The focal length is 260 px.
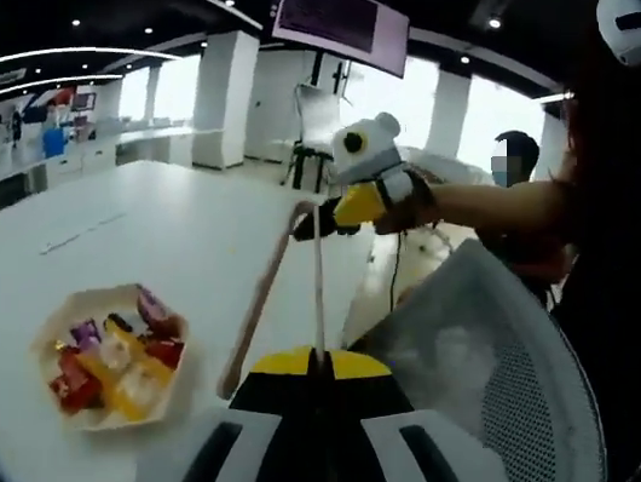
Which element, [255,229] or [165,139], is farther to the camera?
[165,139]

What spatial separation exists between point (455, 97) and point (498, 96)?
90.6 centimetres

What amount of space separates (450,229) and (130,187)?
140.40 inches

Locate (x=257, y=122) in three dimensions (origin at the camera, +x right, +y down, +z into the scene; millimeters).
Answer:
(-1330, -2470, 4849)

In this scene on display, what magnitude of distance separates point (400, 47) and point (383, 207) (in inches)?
41.40

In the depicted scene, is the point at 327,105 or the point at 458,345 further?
the point at 327,105

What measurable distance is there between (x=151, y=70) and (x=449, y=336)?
7.64 metres

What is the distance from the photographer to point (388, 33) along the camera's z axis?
2.501 ft

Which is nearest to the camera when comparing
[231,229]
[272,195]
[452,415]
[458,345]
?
[452,415]

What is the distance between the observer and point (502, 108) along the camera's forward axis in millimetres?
3280

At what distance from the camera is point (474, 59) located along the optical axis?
10.086 feet

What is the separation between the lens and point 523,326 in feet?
0.55

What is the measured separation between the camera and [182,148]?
2638 millimetres

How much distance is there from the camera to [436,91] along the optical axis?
358.0 centimetres

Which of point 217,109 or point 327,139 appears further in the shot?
point 217,109

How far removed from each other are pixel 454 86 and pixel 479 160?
55.51 inches

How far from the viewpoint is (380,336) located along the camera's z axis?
0.34 m

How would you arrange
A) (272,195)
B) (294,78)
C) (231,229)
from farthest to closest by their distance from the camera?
1. (294,78)
2. (272,195)
3. (231,229)

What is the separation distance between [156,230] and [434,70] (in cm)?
480.9

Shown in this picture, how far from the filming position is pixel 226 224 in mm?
539

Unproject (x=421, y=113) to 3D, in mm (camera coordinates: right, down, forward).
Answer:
(1764, -2216, 3813)

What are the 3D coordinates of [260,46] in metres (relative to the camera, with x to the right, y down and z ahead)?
(-1.236, -4.017, 4.071)

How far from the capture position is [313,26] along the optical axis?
2.151ft
